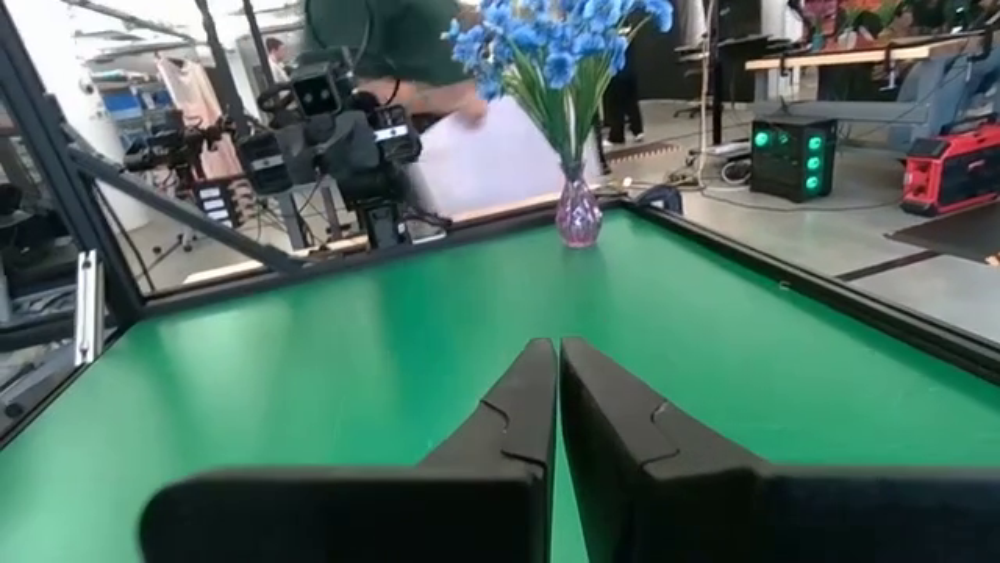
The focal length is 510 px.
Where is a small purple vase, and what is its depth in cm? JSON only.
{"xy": [578, 211], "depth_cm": 65.1}
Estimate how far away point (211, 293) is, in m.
0.700
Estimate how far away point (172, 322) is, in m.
0.623
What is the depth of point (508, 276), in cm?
60.4
